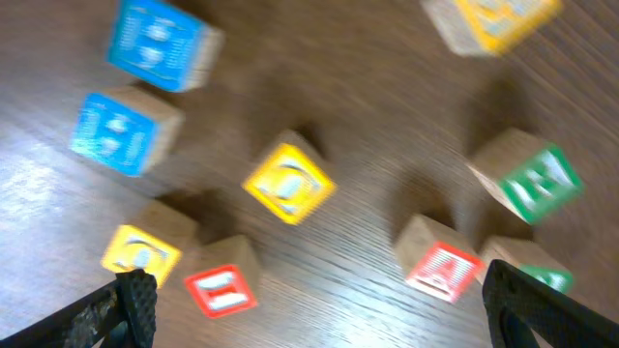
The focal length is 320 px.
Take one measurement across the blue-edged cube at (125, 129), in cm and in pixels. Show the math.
Actual span ≈ 3.9 cm
Opposite edges: (109, 166), (143, 92)
Apparent span = √((143 - 109)² + (166 - 92)²) = 81 px
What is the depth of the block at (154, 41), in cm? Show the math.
Actual span ≈ 4.4 cm
Opposite edges: (116, 23), (211, 68)
Apparent span = √((211 - 116)² + (68 - 23)²) = 105 px
Distance from the camera = focal length · actual span / apparent span = 320 · 4.4 / 105 = 13.4 cm
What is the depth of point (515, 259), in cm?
17.1
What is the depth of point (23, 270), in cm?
19.9
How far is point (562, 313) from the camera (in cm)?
6.2
